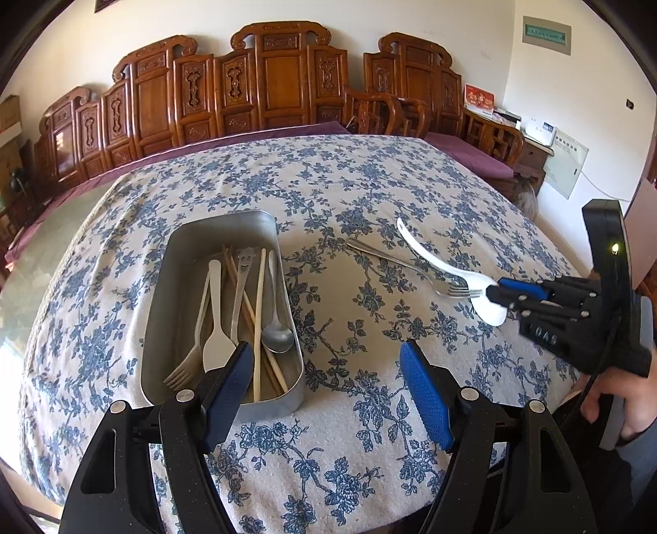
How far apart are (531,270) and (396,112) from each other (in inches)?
27.41

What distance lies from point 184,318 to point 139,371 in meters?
0.076

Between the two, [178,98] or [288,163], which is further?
[178,98]

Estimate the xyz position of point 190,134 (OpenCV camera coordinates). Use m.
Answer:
(-0.709, -0.746, 1.000)

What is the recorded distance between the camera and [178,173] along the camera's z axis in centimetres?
48.3

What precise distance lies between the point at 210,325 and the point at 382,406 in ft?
0.561

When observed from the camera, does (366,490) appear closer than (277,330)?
Yes

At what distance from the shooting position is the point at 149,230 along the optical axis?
1.090ft

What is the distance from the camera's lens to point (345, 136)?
662 mm

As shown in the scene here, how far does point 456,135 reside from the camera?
1.307 metres

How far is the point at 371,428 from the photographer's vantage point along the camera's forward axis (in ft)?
0.563

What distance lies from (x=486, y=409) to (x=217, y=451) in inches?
7.31

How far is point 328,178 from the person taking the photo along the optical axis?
0.445 m

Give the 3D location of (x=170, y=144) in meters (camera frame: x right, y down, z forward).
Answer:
(-0.826, -0.704, 0.991)

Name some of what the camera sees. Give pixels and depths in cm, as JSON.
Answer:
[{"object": "metal tray", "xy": [187, 263], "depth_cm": 26.7}, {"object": "pale spoon", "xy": [216, 329], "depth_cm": 21.2}, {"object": "steel spoon", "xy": [276, 325], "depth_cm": 23.1}, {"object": "counter", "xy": [329, 189], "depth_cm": 41.3}, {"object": "loose steel fork", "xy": [411, 267], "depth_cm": 29.3}]

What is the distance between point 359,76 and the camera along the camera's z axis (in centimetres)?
106.2

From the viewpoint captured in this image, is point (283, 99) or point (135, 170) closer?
point (135, 170)

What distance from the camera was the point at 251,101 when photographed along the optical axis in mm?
999
